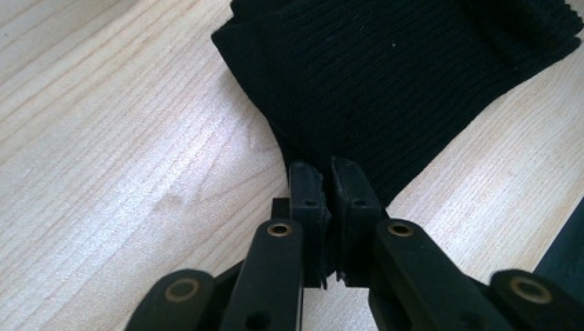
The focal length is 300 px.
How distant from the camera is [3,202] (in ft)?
0.33

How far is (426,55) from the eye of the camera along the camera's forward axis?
0.11 m

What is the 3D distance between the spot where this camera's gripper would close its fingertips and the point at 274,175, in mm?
17

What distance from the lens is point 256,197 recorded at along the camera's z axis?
11.6cm

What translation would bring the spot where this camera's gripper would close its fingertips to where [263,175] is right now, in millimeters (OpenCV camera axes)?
(-21, -3, 4)

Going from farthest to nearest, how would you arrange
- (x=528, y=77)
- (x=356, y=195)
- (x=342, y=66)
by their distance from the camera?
1. (x=528, y=77)
2. (x=342, y=66)
3. (x=356, y=195)

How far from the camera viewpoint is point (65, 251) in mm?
104

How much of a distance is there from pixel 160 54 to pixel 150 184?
0.164 feet

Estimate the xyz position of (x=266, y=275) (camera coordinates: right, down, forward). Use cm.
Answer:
(-0.5, 2.1, 5.7)

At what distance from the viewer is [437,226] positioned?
0.13 meters

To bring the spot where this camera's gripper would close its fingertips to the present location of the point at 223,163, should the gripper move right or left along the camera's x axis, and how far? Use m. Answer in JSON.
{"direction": "left", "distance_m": 0.036}

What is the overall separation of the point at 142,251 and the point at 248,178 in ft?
0.15

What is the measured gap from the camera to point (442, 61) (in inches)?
4.37

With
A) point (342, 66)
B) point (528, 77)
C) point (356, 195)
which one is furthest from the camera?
point (528, 77)

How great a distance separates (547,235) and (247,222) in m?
0.14

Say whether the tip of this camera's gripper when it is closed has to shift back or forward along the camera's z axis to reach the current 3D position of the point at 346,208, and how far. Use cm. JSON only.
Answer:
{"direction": "back", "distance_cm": 3.9}

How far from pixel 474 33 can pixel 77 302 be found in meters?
0.18

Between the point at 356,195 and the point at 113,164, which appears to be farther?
the point at 113,164

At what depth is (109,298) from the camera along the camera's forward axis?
0.10m

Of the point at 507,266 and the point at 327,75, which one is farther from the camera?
the point at 507,266

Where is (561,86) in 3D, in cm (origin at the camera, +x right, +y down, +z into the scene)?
(13.1, -3.9, 14.5)

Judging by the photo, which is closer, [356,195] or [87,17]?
[356,195]

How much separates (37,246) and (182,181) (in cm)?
5.2

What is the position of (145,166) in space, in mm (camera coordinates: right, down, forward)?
(-54, 0, 110)

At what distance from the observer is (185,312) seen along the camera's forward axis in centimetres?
5.1

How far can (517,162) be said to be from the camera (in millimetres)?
136

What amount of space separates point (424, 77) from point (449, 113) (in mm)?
16
